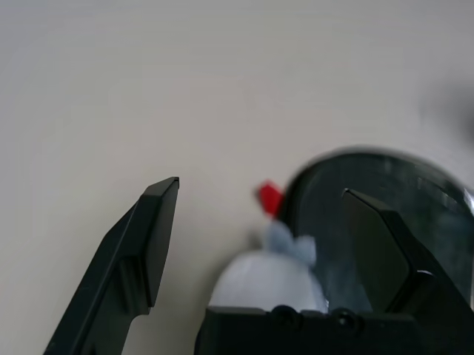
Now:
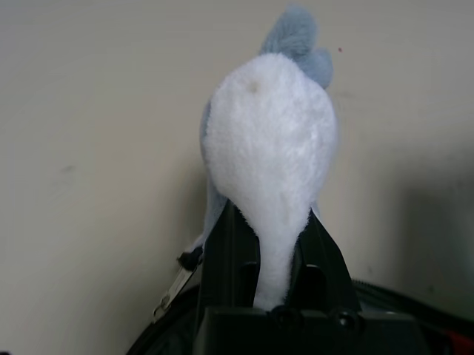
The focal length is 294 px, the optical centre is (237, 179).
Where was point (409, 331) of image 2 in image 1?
on the gripper
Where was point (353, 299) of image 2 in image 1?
on the gripper
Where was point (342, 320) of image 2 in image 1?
on the gripper
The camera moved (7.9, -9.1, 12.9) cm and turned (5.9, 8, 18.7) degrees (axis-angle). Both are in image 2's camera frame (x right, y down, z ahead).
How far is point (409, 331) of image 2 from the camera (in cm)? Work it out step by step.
Same point in image 1: it moves with the camera, so can't triangulate
Depth by eye ≈ 5.9 cm
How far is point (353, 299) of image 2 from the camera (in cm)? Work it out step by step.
Same point in image 1: it moves with the camera, so can't triangulate
Depth by eye ≈ 7.6 cm
